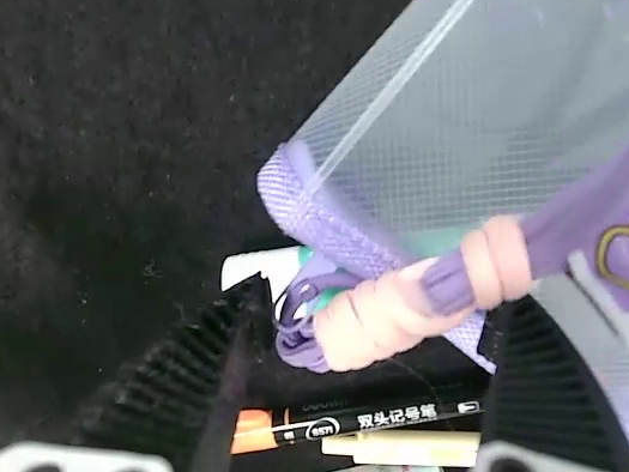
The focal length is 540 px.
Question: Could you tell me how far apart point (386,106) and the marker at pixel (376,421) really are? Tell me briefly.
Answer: Best guess: 98 millimetres.

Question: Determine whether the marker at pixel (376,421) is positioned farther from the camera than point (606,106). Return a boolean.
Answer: true

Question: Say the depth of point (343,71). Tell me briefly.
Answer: The camera is 135 millimetres from point (343,71).

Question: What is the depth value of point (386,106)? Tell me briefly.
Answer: I'd estimate 137 millimetres.

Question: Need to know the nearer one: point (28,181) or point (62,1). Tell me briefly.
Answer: Point (62,1), by the look of it.

